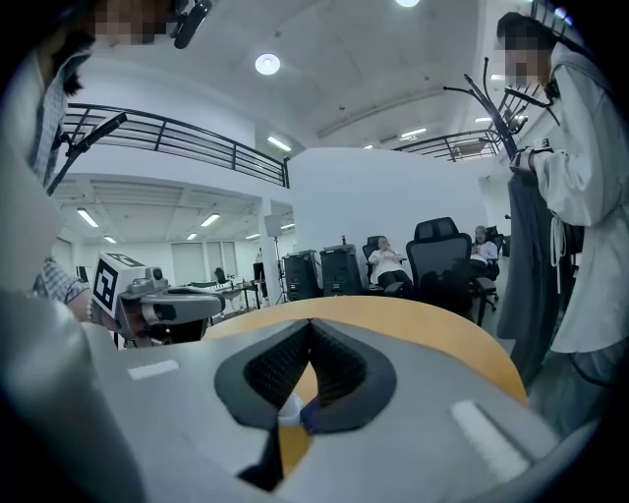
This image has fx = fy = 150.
### Need the closer of the spot at (402, 260) and the spot at (215, 254) to the camera.
the spot at (402, 260)

### the spot at (183, 240) or the spot at (341, 191) nearer to camera
the spot at (341, 191)

### Verify: the spot at (183, 242) has smaller depth from the camera than the spot at (403, 271). Reply YES or NO.
NO

### Where along the depth axis is the spot at (179, 200), counting from the camera?
2.32 metres

### what is distance between the spot at (183, 240) and the spot at (341, 191)
5.80 metres

### Say how far the spot at (403, 271) is from the spot at (183, 242).
6.85 metres

### How much distance lies between the spot at (179, 200) and the spot at (402, 260), point to point?
4.26 metres

